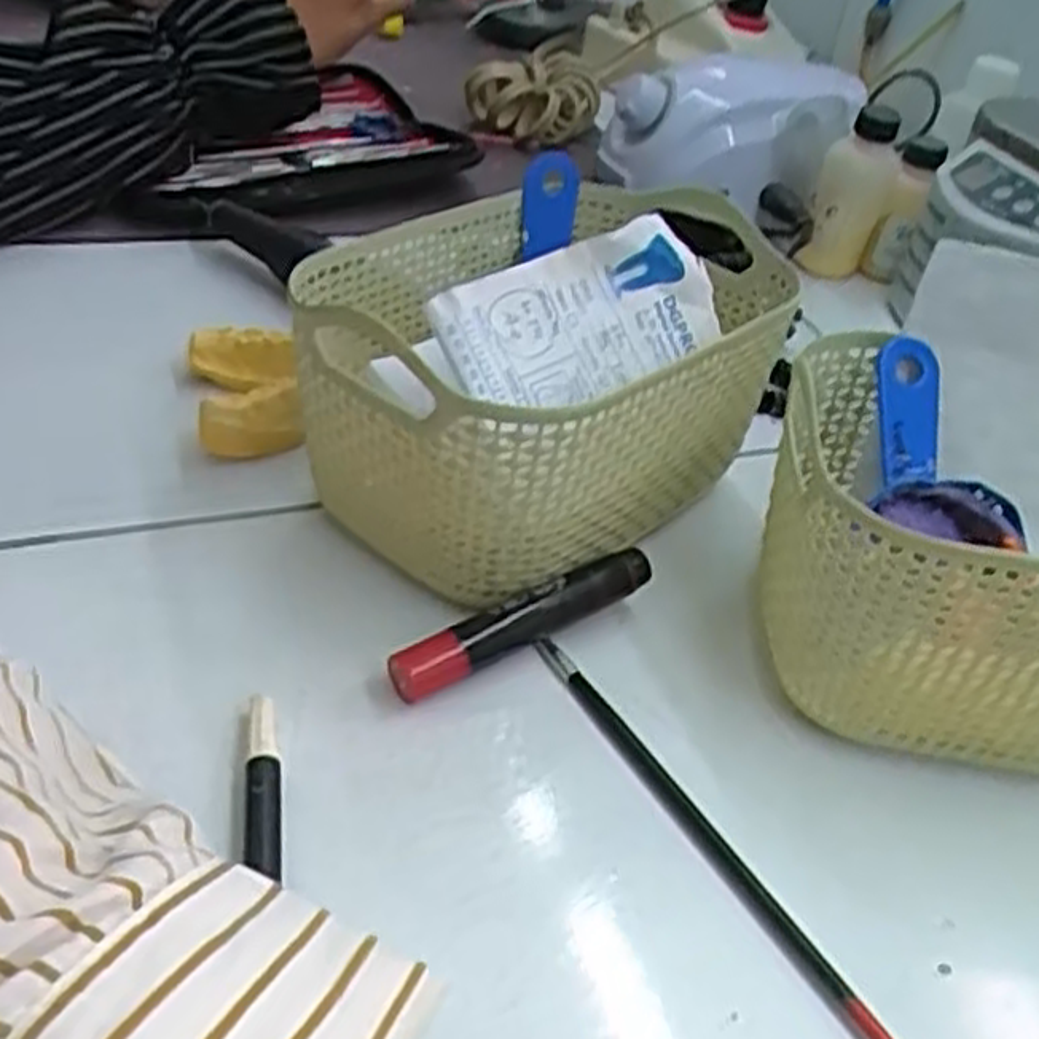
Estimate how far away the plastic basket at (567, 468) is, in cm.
38.9
